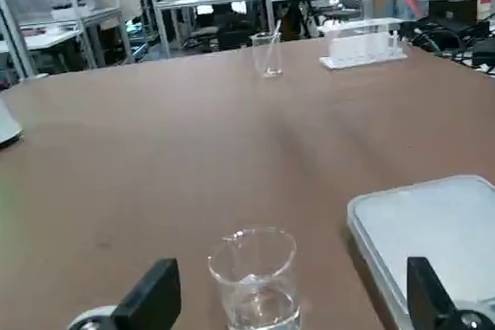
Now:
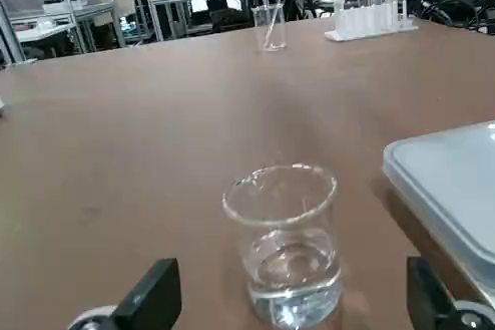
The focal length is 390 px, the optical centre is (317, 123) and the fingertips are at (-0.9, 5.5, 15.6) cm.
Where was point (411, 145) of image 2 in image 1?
[371, 202]
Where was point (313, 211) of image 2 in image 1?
[278, 271]
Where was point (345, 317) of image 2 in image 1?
out of view
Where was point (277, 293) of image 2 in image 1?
out of view
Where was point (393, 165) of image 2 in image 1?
[353, 219]
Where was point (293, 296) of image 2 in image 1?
out of view
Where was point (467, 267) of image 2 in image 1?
[396, 316]
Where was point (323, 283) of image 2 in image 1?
[285, 323]
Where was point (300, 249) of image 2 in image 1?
[270, 293]
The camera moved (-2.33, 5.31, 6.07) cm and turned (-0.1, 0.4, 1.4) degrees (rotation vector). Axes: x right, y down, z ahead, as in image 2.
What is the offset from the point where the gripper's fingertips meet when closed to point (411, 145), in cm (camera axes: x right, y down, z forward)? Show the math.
In image 1: (371, 202)
Lens distortion: small
Corrected for the turn = (371, 202) rotated by (0.1, -0.4, -1.4) degrees = (370, 200)
Shift in y = 200 - 145 = 55 px
Pixels from centre = 200 - 123 = 77 px
Depth = (focal length * move down - pixels from centre * move ahead) / shift = (390 * 5.31 - 77 * 6.07) / 55 = (2070.9 - 467.39) / 55 = 1603.51 / 55 = 29.2 cm
Right of the camera = (x - centre x) * depth / focal length = (411 - 317) * 29.2 / 390 = 7.0 cm
Down from the camera = (y - centre y) * depth / focal length = (145 - 123) * 29.2 / 390 = 1.6 cm
From the fingertips = (right, down, depth) - fingertips = (7.0, 1.6, 29.2) - (-0.9, 5.5, 15.6) = (7.9, -3.9, 13.6) cm
Between the fingers? no
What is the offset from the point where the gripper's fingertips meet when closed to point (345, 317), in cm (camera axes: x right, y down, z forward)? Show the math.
In image 1: out of view, so can't triangulate
Estimated depth: about 20.7 cm
Right of the camera = (x - centre x) * depth / focal length = (345 - 317) * 20.7 / 390 = 1.5 cm
Down from the camera = (y - centre y) * depth / focal length = (317 - 123) * 20.7 / 390 = 10.3 cm
From the fingertips = (right, down, depth) - fingertips = (1.5, 10.3, 20.7) - (-0.9, 5.5, 15.6) = (2.4, 4.8, 5.1) cm
Between the fingers? no
